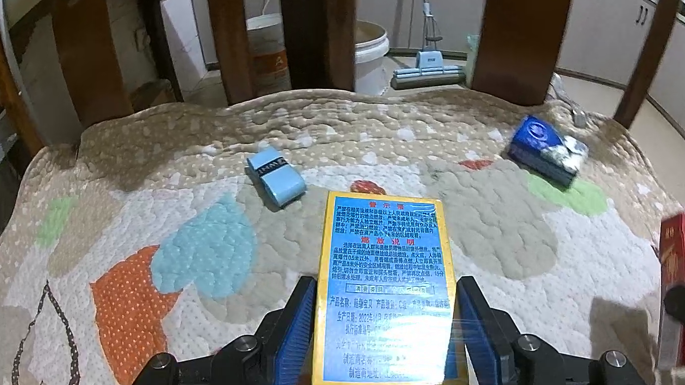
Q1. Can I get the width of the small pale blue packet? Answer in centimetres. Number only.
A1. 3.1

